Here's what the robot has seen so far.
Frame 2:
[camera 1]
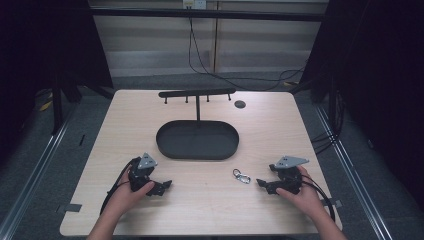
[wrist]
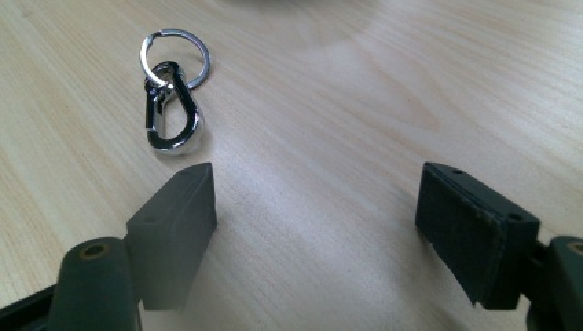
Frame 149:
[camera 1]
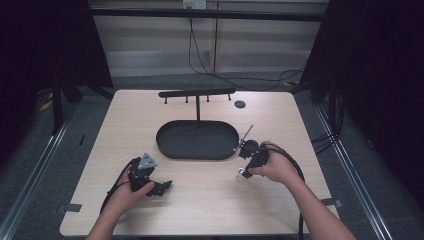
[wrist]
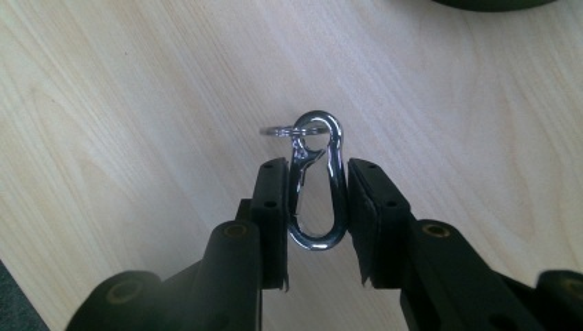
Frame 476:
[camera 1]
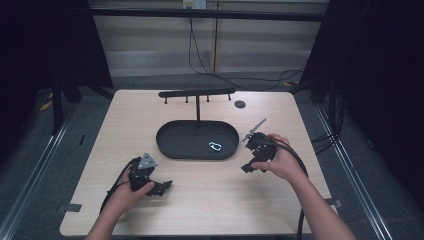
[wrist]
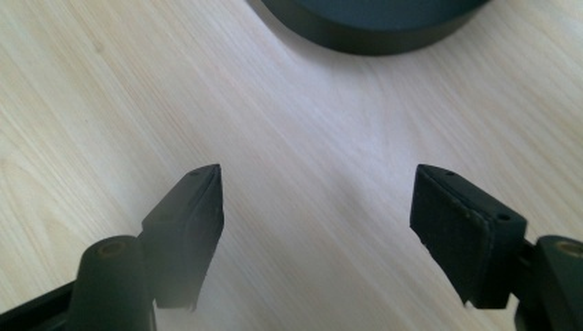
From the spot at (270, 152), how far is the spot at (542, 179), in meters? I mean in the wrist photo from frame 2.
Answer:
~0.105 m
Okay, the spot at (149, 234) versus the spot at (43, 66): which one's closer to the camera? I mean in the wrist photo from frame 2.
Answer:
the spot at (149, 234)
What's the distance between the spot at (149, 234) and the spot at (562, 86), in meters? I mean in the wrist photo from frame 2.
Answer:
~0.178 m
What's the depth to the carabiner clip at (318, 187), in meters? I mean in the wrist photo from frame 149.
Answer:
~0.142 m
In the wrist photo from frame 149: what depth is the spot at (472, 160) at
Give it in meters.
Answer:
~0.139 m
